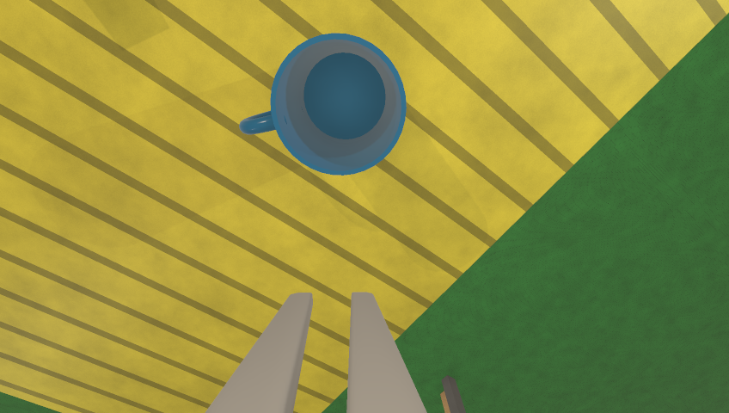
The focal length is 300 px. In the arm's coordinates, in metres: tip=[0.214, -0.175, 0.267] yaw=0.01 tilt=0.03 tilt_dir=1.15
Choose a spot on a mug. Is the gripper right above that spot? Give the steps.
Mug: at (335, 104)
Spot straight below the gripper: (347, 150)
Error right in the image: about -0.010 m
Error up in the image: about 0.044 m
Image right, in the arm's axes = (cos(yaw), sin(yaw)) = (cos(0.01), sin(0.01)) = (1.000, 0.010)
Image up, in the arm's axes = (-sin(yaw), cos(yaw)) = (-0.010, 1.000)
Move = error right * image right + error up * image up = -0.010 * (1.000, 0.010) + 0.044 * (-0.010, 1.000) = (-0.010, 0.044) m
New position = tip + move = (0.214, -0.175) + (-0.010, 0.044) = (0.204, -0.131) m
Length of the move = sqrt((-0.010)^2 + 0.044^2) = 0.045 m
Lined up (within 0.02 m)? 0.045 >= 0.02, so no
